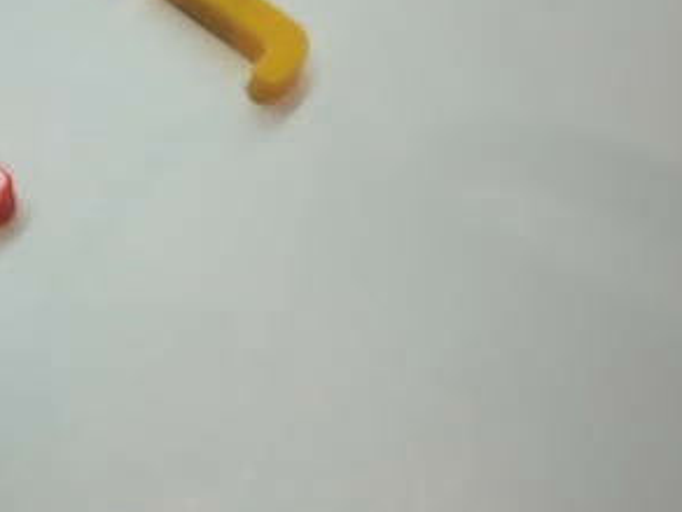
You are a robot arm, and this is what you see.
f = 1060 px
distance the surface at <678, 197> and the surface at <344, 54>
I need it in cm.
~5.5 centimeters
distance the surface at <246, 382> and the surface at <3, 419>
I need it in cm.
~3.2 centimeters
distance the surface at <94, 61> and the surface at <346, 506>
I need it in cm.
~7.6 centimeters
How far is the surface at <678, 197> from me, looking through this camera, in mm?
~170 millimeters
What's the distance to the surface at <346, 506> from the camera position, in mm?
~140 millimeters
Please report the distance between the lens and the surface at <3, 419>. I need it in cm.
~13.4 centimeters
